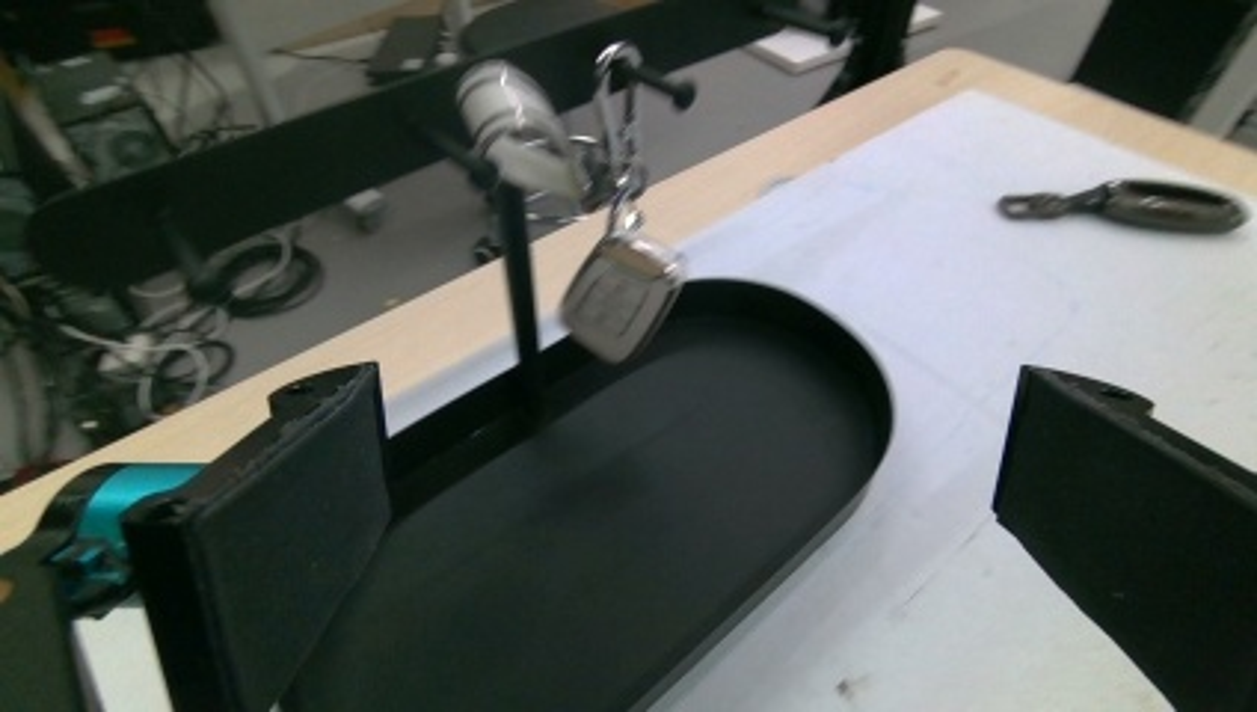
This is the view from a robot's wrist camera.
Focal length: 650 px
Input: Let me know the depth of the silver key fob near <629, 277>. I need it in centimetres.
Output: The distance between the lens and the silver key fob near <629, 277> is 26 centimetres.
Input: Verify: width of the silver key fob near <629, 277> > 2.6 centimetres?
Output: yes
